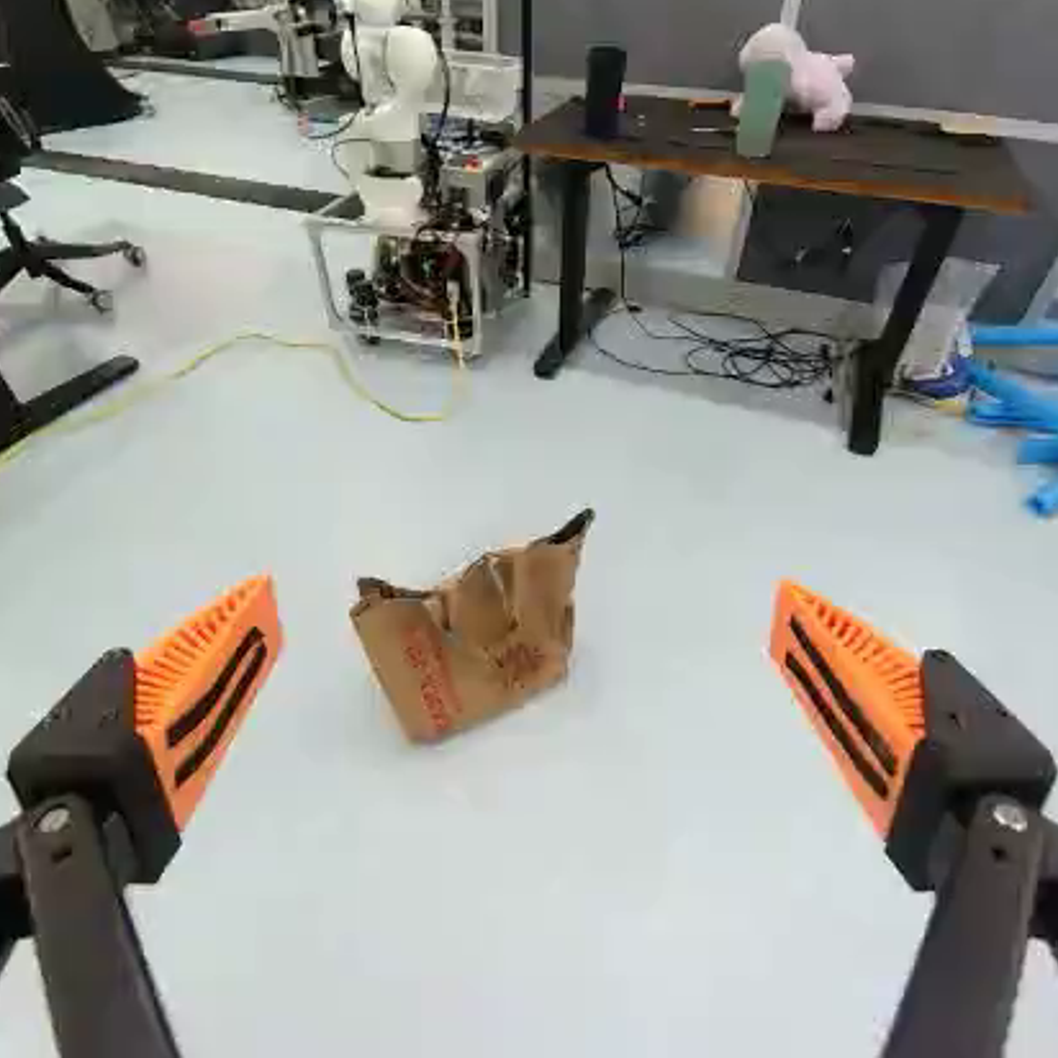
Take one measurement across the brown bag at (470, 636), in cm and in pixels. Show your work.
Physical span: about 31.8 cm
Opposite edges: (372, 667), (571, 606)
Span in pixels = sqrt((571 - 372)^2 + (667 - 606)^2) = 208 px
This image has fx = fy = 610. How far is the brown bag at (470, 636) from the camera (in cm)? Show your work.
Distance = focal length * physical span / span in pixels = 610 * 31.8 / 208 = 93.3 cm
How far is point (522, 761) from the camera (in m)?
0.955
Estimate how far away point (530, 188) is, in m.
1.870
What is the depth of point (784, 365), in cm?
181.7
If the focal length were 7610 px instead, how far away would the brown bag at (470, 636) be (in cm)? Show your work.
Distance = focal length * physical span / span in pixels = 7610 * 31.8 / 208 = 1163.5 cm
